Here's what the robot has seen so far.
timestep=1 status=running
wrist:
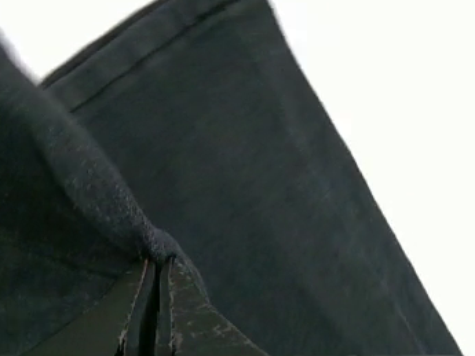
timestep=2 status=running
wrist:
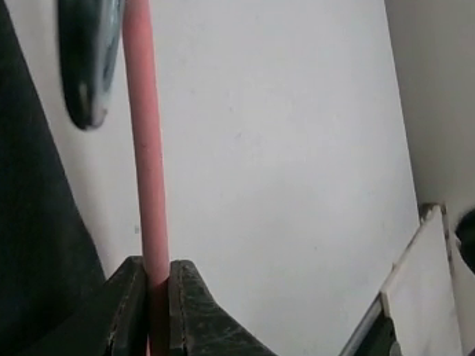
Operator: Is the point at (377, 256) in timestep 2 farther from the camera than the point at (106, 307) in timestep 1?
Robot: yes
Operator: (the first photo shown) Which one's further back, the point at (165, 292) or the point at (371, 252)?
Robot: the point at (371, 252)
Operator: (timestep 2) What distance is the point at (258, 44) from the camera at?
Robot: 30.9 centimetres
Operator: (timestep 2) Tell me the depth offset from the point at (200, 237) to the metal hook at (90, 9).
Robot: -14.9 centimetres
